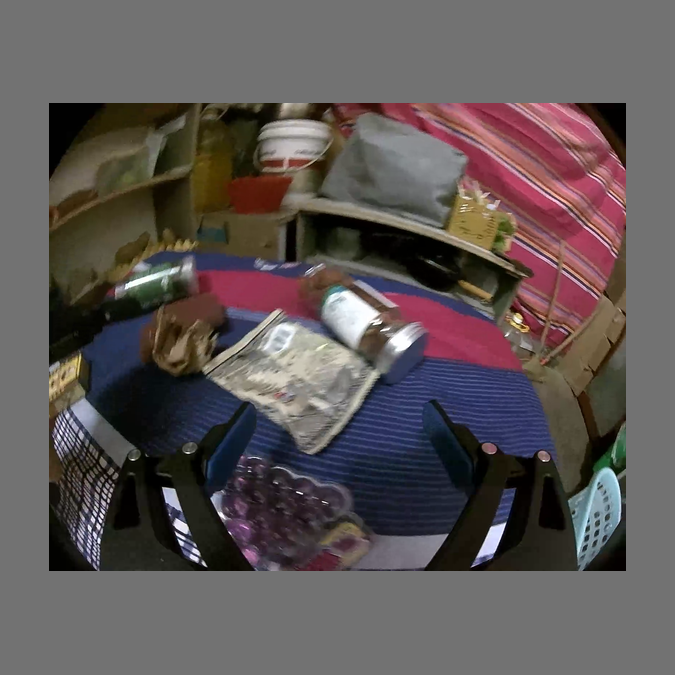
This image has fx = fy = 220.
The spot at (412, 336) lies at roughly 16.3 cm from the camera.
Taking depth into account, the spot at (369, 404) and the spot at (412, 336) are 6.5 cm apart.
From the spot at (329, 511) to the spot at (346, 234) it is 75.3 cm.
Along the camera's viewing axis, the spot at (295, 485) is 11.2 cm out.
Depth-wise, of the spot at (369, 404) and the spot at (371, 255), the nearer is the spot at (369, 404).
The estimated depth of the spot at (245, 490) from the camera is 10.3 cm.
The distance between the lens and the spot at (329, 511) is 10.2 cm.
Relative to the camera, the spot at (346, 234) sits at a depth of 69.8 cm.
